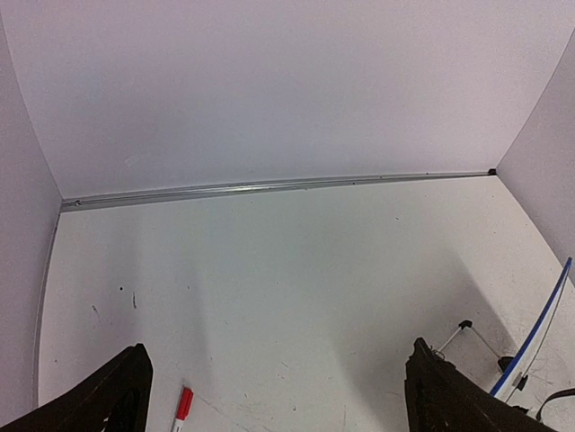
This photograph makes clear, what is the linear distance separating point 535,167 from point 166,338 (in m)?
0.971

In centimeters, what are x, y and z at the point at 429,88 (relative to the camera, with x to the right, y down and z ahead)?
(29.4, -24.0, 52.4)

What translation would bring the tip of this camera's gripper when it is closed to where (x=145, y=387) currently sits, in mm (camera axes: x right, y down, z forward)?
(-47, 10, -6)

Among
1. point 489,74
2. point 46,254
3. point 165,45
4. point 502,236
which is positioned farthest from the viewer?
point 502,236

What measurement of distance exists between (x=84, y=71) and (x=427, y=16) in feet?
1.805

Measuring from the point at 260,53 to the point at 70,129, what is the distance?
1.090 feet

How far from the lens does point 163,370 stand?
338 mm

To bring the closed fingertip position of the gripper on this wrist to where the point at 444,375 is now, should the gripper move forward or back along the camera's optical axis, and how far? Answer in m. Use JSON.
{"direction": "back", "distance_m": 0.024}

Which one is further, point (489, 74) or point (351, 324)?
point (489, 74)

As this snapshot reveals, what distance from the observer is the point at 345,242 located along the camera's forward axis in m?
0.520

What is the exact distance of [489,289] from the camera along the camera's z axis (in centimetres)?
48.8

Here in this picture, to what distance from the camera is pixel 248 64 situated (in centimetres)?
42.3

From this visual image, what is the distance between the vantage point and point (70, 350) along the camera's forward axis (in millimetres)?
323

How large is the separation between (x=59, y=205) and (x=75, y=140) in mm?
152

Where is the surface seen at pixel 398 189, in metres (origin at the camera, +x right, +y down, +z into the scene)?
(0.260, -0.046, 0.637)

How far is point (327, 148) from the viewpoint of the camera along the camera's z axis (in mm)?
589

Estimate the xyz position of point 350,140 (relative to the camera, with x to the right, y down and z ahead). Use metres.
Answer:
(0.141, -0.138, 0.587)

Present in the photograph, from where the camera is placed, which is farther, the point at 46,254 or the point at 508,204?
the point at 508,204

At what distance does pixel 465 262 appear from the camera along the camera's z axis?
0.526 metres

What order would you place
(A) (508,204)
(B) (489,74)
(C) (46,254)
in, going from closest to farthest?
(C) (46,254), (B) (489,74), (A) (508,204)

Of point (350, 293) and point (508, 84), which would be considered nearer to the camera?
point (350, 293)

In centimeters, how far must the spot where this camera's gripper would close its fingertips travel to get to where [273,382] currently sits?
30.8

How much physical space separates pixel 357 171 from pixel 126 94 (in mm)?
487

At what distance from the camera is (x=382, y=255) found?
20.19 inches

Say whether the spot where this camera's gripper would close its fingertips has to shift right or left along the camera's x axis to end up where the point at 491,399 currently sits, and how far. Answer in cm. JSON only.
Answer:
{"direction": "right", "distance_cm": 5.4}

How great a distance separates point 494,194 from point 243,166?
2.193 feet

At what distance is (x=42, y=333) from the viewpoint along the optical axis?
327 millimetres
